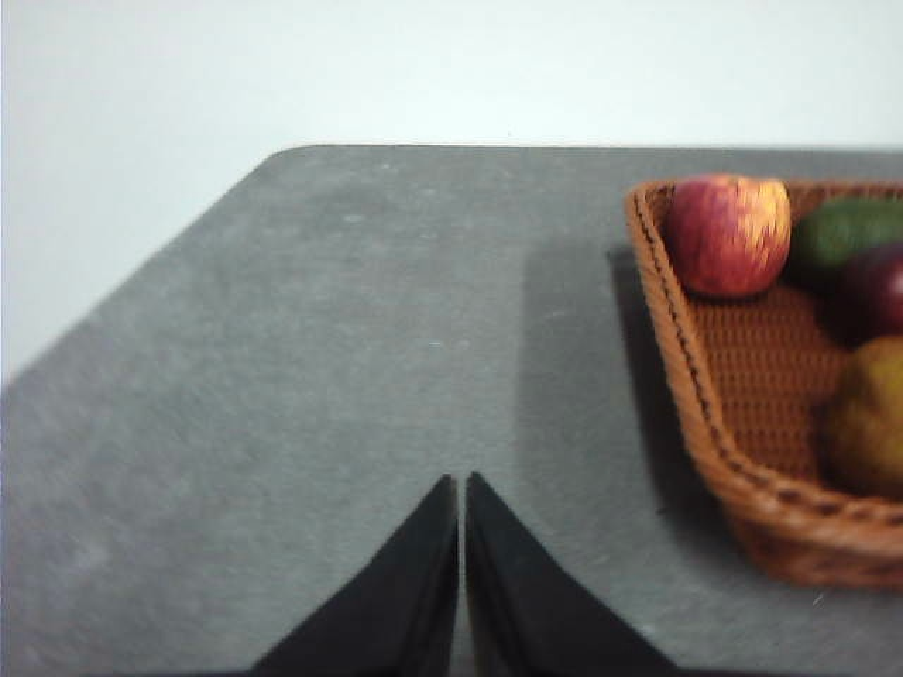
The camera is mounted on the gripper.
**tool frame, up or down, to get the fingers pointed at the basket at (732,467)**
Down.

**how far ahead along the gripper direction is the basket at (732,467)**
75 mm.

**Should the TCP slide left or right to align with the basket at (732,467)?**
Right.

